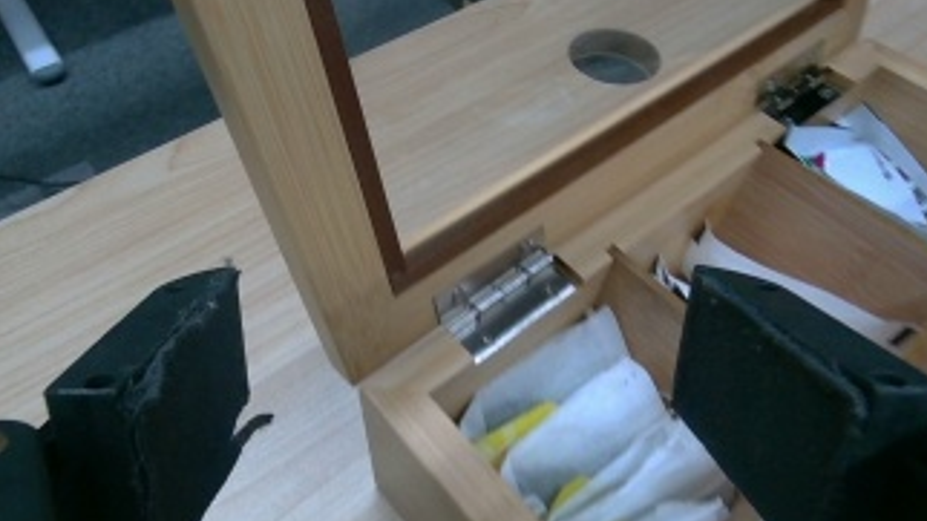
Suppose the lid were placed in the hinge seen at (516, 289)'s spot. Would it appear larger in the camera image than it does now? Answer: Yes
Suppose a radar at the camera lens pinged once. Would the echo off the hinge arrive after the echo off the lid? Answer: No
